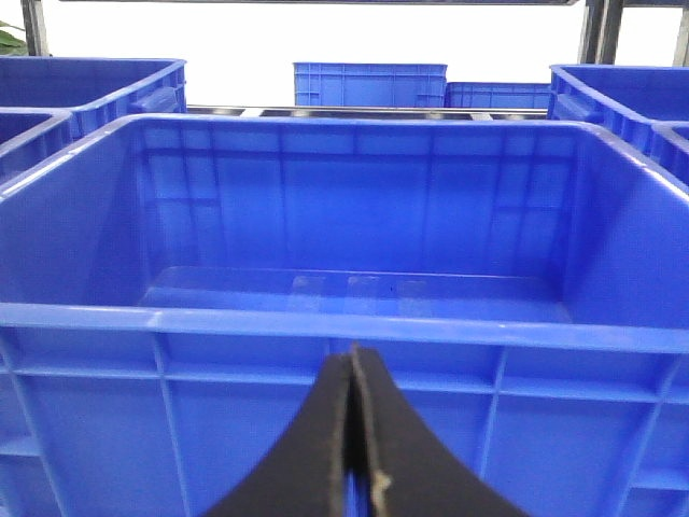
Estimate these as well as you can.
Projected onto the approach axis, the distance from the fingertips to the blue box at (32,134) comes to 34.3 centimeters.
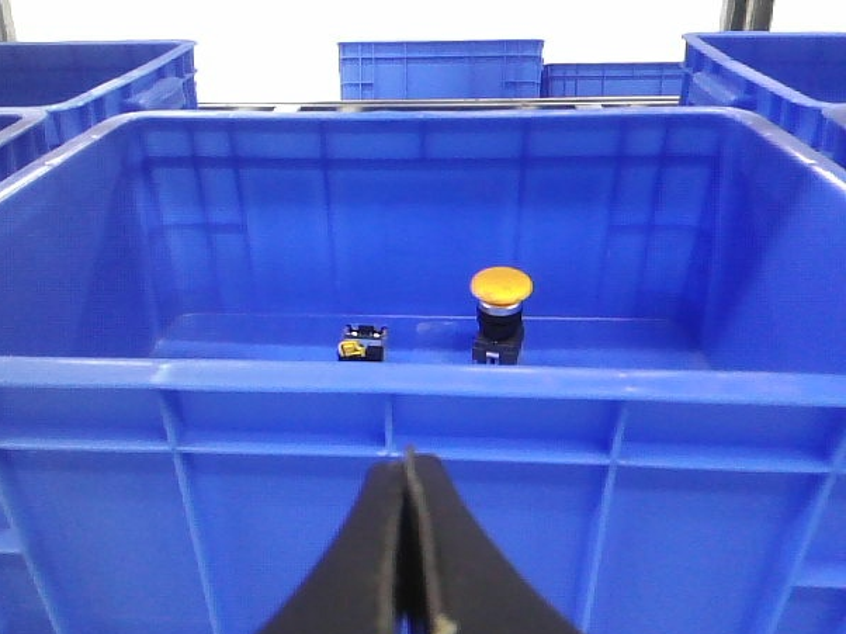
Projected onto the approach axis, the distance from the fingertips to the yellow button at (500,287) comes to 31.6 centimeters.
